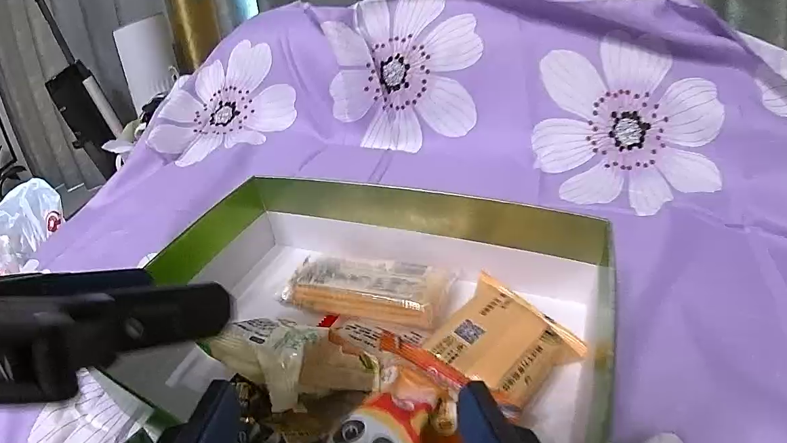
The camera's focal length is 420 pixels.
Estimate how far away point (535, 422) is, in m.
0.200
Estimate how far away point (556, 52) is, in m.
0.385
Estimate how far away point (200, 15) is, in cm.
96.7
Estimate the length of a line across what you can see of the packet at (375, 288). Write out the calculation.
True span ≈ 10.6 cm
Edges: (293, 275), (445, 300)
Span in pixels = √((445 − 293)² + (300 − 275)²) = 154 px
